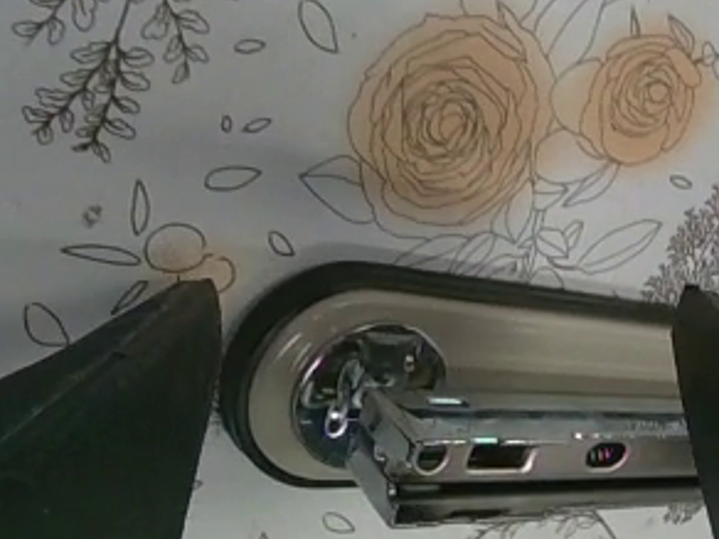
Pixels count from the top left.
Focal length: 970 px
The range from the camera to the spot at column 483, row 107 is 16.8 cm.
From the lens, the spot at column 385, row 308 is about 16.6 cm away.
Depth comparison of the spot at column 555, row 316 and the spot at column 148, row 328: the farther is the spot at column 555, row 316.
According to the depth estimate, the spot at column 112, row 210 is 15.1 cm from the camera.
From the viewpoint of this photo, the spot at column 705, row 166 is 19.3 cm away.
